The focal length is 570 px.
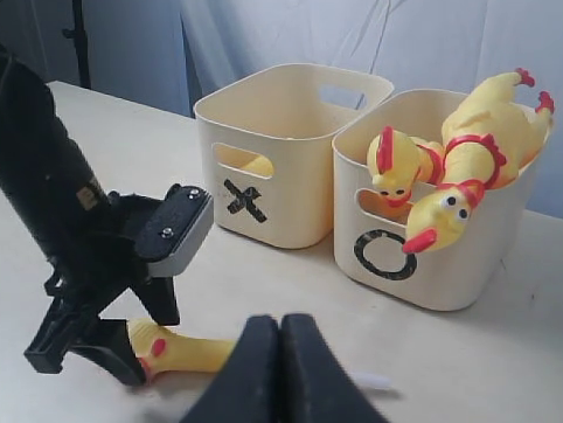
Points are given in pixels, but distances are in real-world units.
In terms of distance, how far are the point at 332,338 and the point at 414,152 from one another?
0.205 metres

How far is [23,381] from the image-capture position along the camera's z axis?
49.3 cm

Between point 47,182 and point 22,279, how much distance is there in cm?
30.1

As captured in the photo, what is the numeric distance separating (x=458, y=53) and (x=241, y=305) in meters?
0.524

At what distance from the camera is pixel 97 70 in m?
1.499

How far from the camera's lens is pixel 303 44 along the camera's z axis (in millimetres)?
1030

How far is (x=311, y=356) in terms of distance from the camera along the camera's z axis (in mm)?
96

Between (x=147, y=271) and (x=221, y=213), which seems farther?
(x=221, y=213)

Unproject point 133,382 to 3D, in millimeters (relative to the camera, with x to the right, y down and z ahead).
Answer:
(-118, 137, 466)

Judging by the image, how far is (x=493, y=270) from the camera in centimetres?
59.1

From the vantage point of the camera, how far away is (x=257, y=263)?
63.7 cm

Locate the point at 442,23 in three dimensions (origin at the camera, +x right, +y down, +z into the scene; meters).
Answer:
(0.236, -0.276, 0.847)

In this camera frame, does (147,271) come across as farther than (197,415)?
Yes

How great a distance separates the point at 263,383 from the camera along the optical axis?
0.088 m

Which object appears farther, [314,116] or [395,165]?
[314,116]

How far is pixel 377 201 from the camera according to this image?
53.6 centimetres

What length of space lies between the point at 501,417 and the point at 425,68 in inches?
22.92

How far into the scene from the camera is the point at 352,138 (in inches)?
23.60

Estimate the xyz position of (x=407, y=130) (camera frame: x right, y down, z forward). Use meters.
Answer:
(0.154, -0.100, 0.707)

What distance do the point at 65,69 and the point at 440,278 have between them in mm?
1315

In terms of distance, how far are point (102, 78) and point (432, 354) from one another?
1.246 metres

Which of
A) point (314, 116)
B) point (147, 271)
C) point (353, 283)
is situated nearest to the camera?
point (147, 271)

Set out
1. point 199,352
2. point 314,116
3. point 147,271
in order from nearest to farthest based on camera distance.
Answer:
1. point 147,271
2. point 199,352
3. point 314,116
